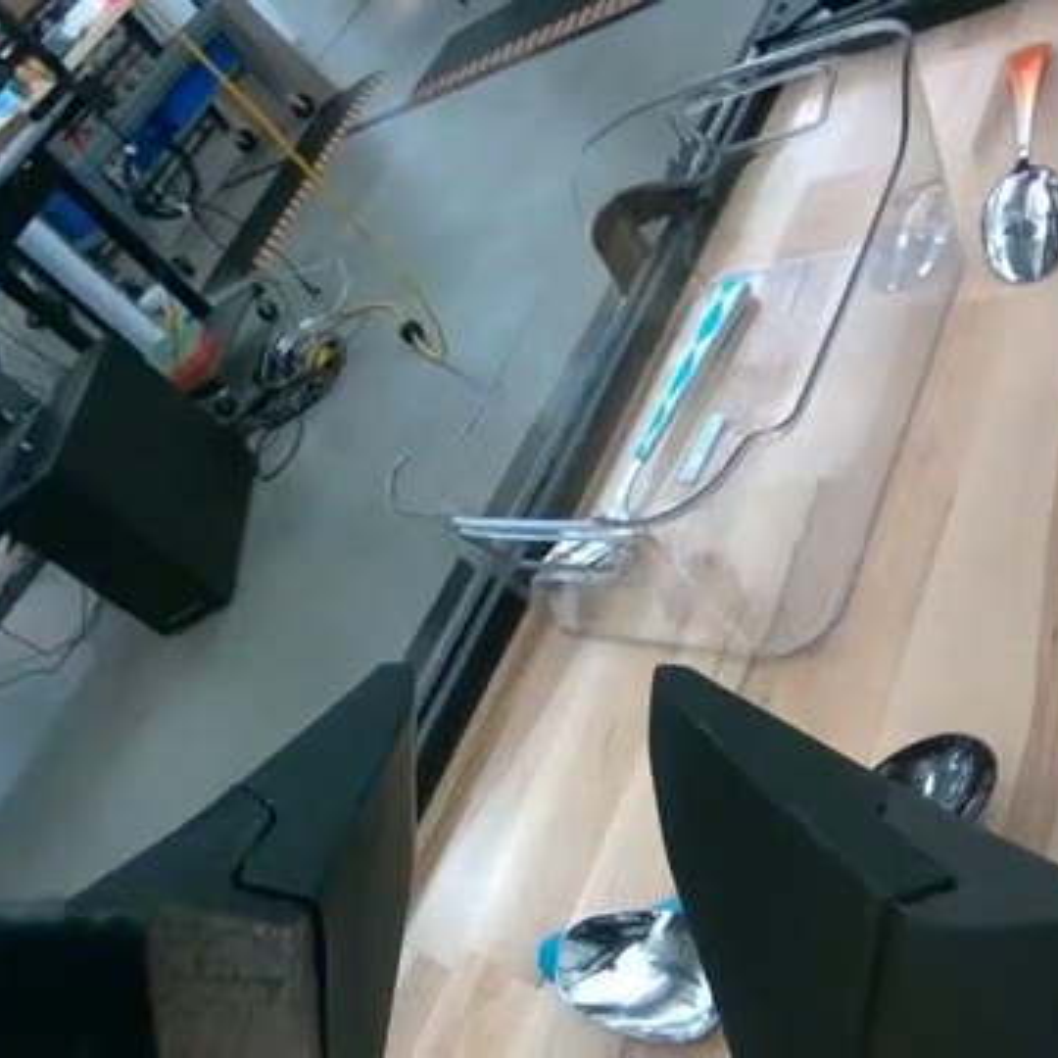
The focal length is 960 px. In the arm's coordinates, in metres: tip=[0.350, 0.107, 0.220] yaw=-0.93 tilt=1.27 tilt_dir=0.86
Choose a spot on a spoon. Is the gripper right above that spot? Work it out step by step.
Spoon: at (1024, 207)
Where the gripper would land: below the picture
Gap right in the picture ≈ 0.151 m
Gap up in the picture ≈ 0.329 m
Picture right, in the arm's axes = (cos(yaw), sin(yaw)) = (cos(-0.93), sin(-0.93)) = (0.598, -0.802)
Picture up, in the arm's axes = (-sin(yaw), cos(yaw)) = (0.802, 0.598)
Move = gap right * picture right + gap up * picture up = 0.151 * (0.598, -0.802) + 0.329 * (0.802, 0.598) = (0.354, 0.076) m
Goal = tip + move = (0.350, 0.107) + (0.354, 0.076) = (0.704, 0.183) m
Distance to move = sqrt(0.354^2 + 0.076^2) = 0.362 m
Lined up (within 0.02 m)? 0.362 >= 0.02, so no
